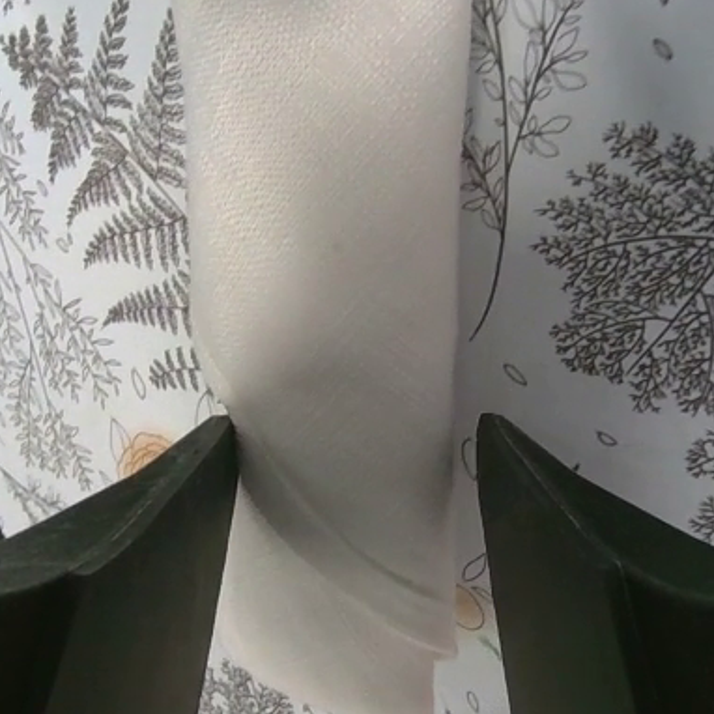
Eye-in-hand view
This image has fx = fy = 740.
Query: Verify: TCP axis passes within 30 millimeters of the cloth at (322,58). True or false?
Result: False.
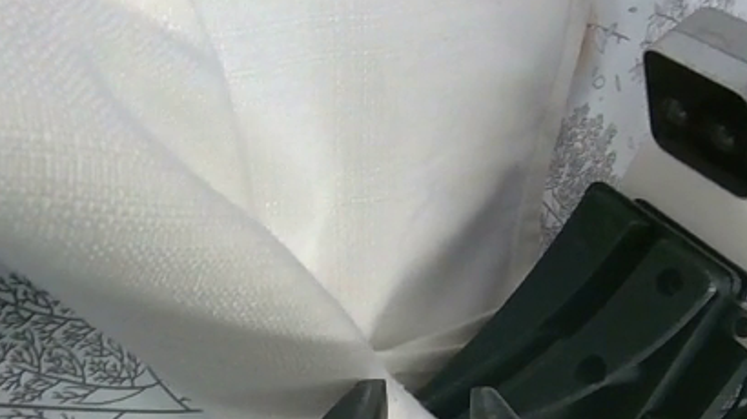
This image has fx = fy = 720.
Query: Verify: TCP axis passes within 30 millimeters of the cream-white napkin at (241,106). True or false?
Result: False.
